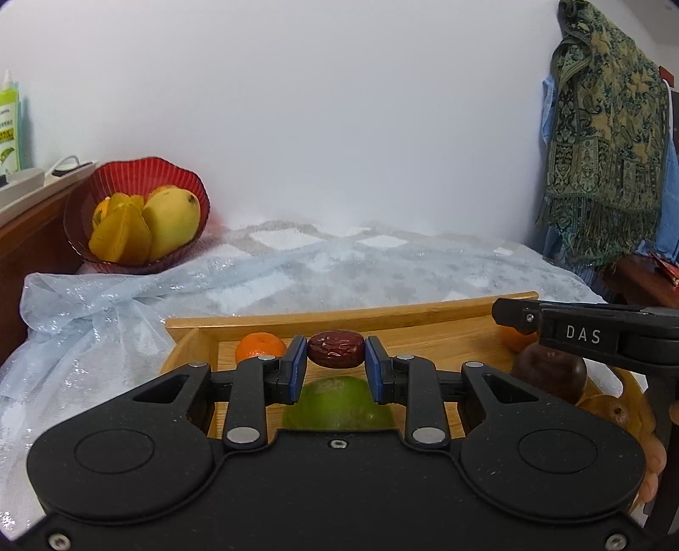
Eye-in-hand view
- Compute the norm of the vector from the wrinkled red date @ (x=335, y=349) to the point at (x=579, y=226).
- ~0.624 m
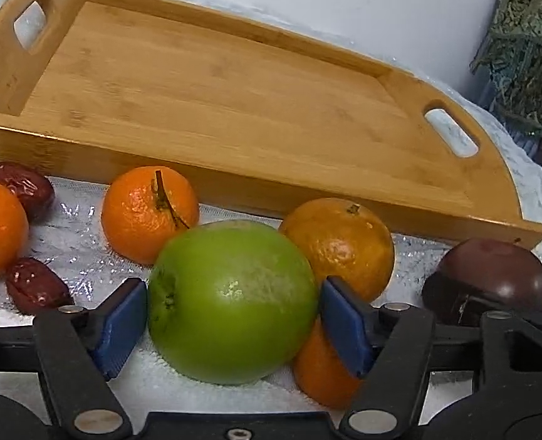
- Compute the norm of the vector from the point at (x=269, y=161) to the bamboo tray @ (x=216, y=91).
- ~0.079 m
